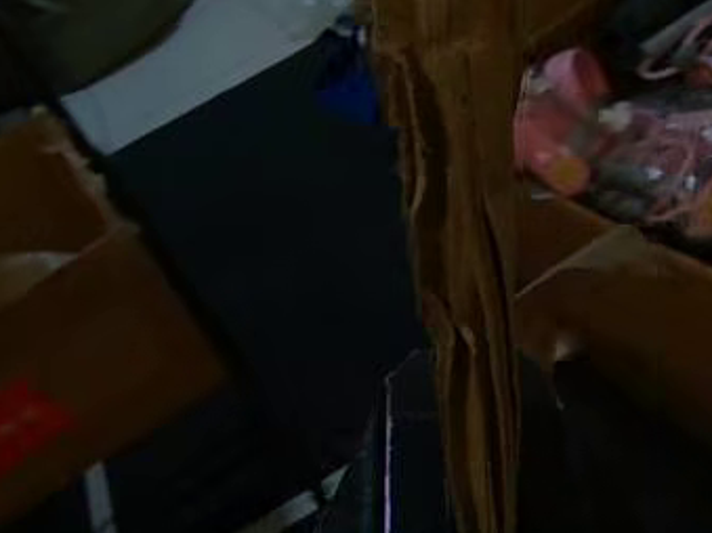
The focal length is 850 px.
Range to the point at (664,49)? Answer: ~88.9cm.
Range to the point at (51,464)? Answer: ~67.7cm.
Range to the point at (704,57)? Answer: ~79.2cm.
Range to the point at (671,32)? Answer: ~89.0cm.
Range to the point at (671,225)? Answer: ~75.7cm.
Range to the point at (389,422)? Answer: ~8.1cm.
